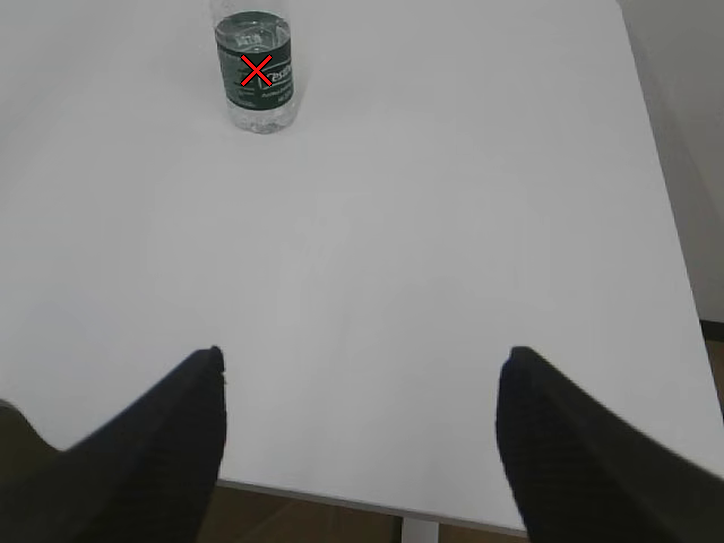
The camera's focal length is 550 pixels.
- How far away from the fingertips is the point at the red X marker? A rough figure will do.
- about 37 centimeters
